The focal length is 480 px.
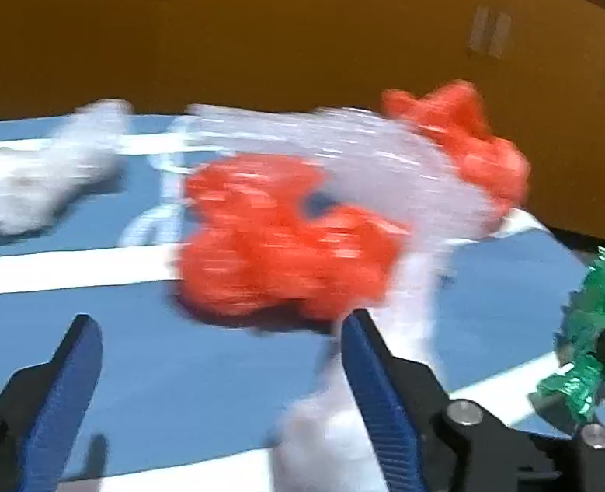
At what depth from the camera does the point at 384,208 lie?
0.773 ft

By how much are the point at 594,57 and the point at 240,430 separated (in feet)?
3.996

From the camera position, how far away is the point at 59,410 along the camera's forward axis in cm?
8.1

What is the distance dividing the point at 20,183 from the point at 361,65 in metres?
0.934

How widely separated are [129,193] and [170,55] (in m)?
0.860

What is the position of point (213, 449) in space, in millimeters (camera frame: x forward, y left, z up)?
(177, 32, -82)

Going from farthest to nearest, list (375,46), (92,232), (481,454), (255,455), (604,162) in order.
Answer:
(604,162) → (375,46) → (92,232) → (255,455) → (481,454)

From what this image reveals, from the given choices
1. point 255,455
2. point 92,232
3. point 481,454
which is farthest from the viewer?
point 92,232

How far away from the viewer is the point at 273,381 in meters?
0.210

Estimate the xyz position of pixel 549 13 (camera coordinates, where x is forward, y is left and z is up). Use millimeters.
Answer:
(922, -604, 514)

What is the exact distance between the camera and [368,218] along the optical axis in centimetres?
23.1

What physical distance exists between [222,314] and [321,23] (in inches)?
35.79

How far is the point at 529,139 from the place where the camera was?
1122mm

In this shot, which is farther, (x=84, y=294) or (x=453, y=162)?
(x=453, y=162)

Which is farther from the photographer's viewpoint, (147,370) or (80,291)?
(80,291)

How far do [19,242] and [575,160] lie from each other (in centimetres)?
131.3

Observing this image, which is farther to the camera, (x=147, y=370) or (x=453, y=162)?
(x=453, y=162)

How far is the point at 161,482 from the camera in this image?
160 millimetres

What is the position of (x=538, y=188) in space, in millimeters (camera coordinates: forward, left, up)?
(1210, -661, 141)

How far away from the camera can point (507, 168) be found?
31.6 centimetres

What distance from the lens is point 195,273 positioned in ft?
0.713

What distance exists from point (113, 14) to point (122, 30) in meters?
0.046

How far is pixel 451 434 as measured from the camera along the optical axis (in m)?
0.078
